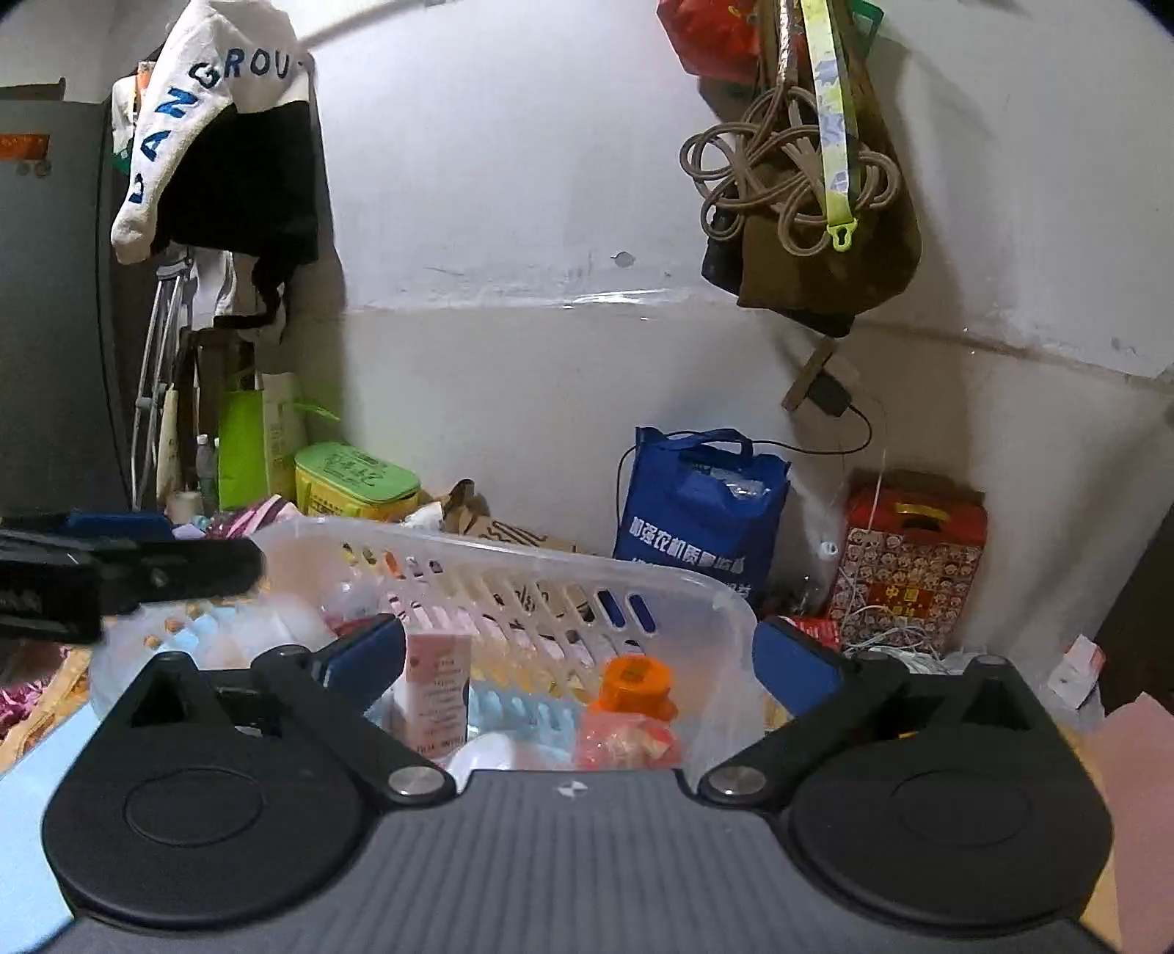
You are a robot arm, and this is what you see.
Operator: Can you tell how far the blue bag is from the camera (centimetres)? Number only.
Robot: 79.0
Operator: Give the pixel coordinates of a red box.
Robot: (914,558)
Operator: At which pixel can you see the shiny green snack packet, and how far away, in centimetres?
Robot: not in the image
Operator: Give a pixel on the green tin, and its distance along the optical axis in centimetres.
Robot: (356,476), 106.4 centimeters
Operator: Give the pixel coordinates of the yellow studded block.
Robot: no yellow studded block visible
